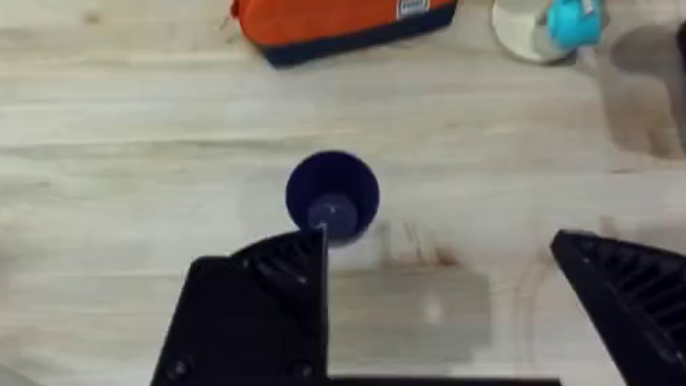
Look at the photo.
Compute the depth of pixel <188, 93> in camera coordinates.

0.539 m.

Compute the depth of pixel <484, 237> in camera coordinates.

0.504 m.

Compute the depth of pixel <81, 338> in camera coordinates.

0.477 m.

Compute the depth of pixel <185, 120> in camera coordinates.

0.531 m.

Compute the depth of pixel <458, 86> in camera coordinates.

0.544 m.

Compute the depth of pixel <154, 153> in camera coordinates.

0.521 m.

